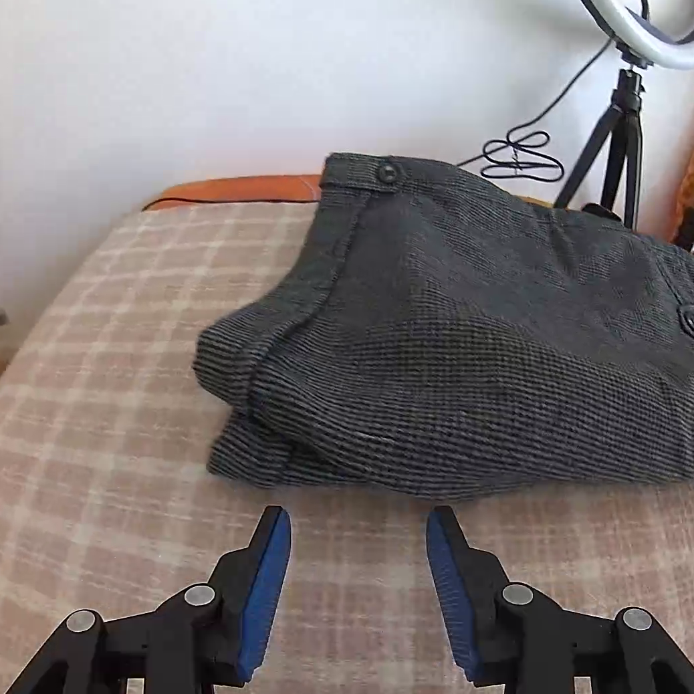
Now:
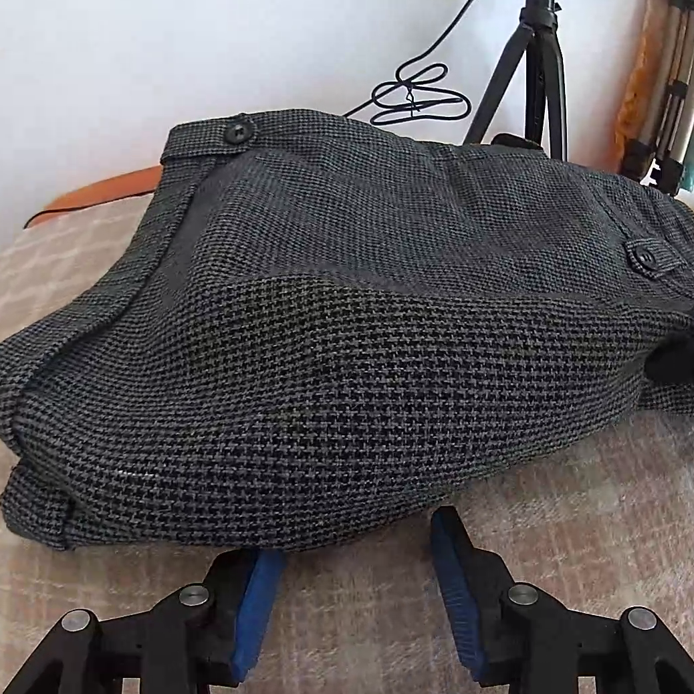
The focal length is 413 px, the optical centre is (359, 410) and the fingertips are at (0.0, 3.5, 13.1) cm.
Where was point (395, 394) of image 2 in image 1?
[541, 419]
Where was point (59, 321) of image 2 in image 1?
[266, 310]
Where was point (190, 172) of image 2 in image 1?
[349, 201]
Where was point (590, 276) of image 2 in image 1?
[652, 333]
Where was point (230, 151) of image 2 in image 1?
[383, 189]
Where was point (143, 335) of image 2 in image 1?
[341, 333]
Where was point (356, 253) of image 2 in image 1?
[493, 297]
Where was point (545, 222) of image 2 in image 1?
[621, 288]
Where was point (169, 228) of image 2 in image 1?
[341, 249]
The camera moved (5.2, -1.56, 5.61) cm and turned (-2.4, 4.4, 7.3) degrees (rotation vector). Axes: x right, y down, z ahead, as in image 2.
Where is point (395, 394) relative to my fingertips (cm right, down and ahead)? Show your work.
Same point in image 1: (541, 419)
Lens distortion: too large to triangulate
Depth by eye ≈ 9.7 cm
Right of the camera = (x − centre x) × depth ÷ focal length = (395 − 359) × 9.7 ÷ 413 = 0.8 cm
Down from the camera = (y − centre y) × depth ÷ focal length = (394 − 410) × 9.7 ÷ 413 = -0.4 cm
From the fingertips = (right, down, depth) − fingertips = (0.8, -0.4, 9.7) − (0.0, 3.5, 13.1) = (0.8, -3.9, -3.4) cm
Between the fingers? no
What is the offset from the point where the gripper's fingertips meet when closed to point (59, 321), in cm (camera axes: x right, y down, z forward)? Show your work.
Same point in image 1: (266, 310)
Lens distortion: too large to triangulate
Depth by eye ≈ 12.1 cm
Right of the camera ≈ -11.2 cm
Down from the camera ≈ -3.3 cm
From the fingertips = (right, down, depth) − fingertips = (-11.2, -3.3, 12.1) − (0.0, 3.5, 13.1) = (-11.2, -6.8, -1.0) cm
Between the fingers? no
